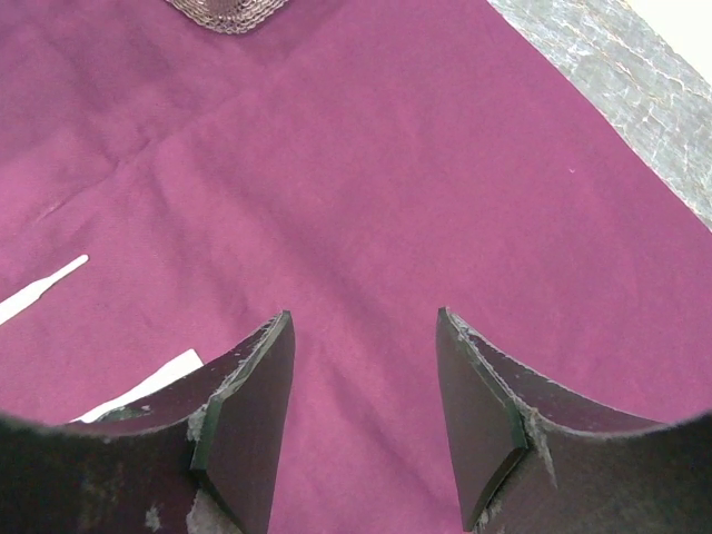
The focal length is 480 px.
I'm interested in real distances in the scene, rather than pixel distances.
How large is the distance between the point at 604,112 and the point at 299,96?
0.25m

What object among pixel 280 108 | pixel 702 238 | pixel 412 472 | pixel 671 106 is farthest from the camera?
pixel 671 106

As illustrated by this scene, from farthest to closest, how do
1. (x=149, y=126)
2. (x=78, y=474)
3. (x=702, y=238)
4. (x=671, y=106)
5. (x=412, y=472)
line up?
(x=671, y=106), (x=702, y=238), (x=149, y=126), (x=412, y=472), (x=78, y=474)

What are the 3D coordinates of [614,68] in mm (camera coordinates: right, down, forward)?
(227, -174, 413)

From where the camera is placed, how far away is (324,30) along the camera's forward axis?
0.37 meters

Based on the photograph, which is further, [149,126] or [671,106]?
[671,106]

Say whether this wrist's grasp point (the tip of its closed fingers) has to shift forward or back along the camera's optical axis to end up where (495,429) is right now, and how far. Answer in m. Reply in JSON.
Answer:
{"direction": "back", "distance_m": 0.068}

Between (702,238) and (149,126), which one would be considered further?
(702,238)

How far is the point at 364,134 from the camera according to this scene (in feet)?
1.14

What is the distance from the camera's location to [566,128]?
1.256 feet

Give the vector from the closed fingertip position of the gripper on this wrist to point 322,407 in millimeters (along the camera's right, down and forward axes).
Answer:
(-23, 68, 142)

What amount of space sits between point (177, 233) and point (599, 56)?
379 millimetres

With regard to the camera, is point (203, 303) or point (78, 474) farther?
point (203, 303)

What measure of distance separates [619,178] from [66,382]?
412mm

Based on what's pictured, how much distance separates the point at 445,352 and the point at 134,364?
0.21 meters

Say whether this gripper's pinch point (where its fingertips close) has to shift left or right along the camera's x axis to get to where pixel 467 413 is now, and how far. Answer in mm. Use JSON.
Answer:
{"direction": "right", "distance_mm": 22}

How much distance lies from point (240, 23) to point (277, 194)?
0.405 ft

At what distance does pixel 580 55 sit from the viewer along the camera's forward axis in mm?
409

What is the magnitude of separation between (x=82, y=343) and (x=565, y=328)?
1.018 feet

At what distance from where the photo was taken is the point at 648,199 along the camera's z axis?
37.9cm

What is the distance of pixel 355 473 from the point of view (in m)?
0.28

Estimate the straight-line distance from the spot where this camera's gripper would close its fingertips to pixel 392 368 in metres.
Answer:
0.17

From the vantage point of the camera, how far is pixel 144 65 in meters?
0.33

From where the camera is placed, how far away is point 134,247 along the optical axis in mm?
298

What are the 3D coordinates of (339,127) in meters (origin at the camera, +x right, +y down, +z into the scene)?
(-0.011, -0.100, 0.346)

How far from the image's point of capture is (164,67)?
33.3 centimetres

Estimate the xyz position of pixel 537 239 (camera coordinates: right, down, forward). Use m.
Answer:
(0.135, -0.020, 0.351)
